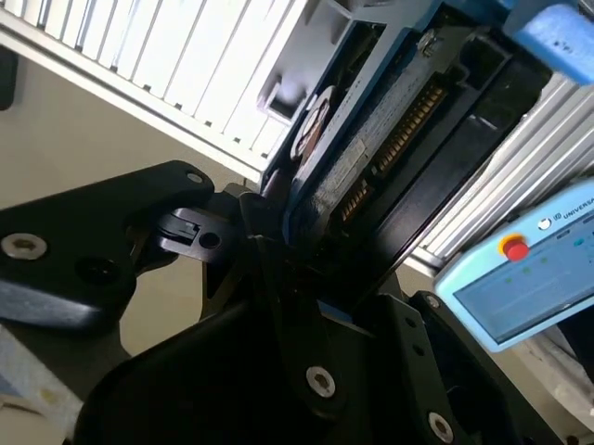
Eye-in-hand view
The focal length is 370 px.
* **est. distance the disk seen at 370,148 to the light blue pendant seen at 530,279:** 0.561 m
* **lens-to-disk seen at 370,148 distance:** 0.104 m
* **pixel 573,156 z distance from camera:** 0.475 m
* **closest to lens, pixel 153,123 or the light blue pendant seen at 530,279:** Pixel 153,123
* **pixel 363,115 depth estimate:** 0.117 m
